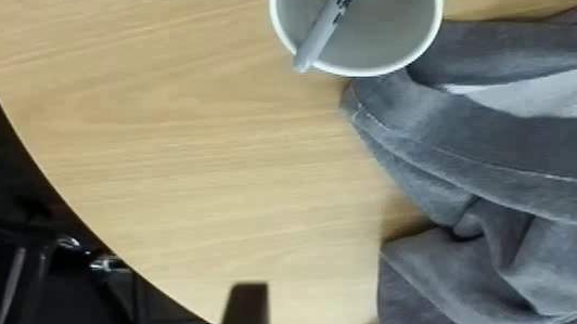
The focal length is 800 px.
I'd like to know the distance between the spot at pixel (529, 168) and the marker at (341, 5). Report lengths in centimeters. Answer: ~19.9 cm
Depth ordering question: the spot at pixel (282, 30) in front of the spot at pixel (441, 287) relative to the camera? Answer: yes
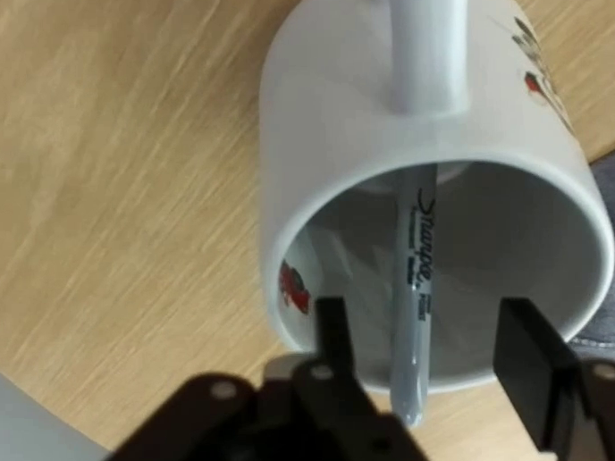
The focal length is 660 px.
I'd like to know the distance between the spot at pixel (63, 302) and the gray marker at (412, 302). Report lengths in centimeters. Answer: ~20.3 cm
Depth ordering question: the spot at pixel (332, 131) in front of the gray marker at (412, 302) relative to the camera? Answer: yes
